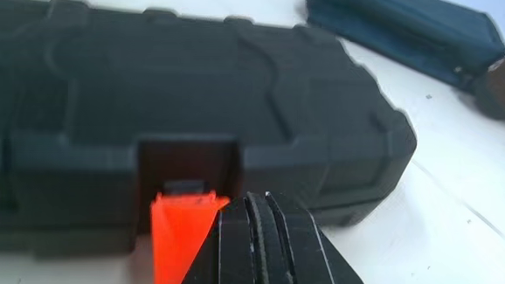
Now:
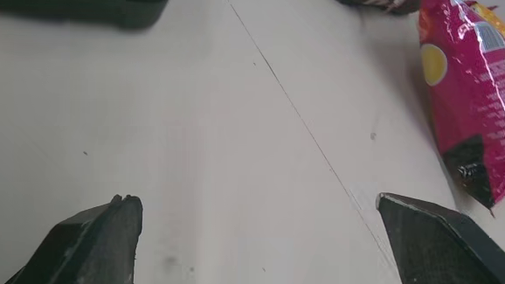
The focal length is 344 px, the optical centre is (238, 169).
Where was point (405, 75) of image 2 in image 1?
out of view
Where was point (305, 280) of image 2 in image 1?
out of view
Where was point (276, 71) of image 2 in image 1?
[496, 227]
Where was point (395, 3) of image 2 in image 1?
out of view
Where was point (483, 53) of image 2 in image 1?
out of view
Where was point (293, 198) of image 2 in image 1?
out of view
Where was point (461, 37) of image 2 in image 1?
out of view
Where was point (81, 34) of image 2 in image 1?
hidden
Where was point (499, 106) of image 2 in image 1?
out of view
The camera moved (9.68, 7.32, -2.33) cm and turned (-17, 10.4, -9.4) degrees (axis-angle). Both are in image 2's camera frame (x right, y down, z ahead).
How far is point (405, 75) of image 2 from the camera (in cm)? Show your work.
In image 1: out of view, so can't triangulate
Depth by eye: about 38.7 cm
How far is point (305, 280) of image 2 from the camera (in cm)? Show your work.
In image 1: out of view, so can't triangulate
Depth by eye: about 20.5 cm
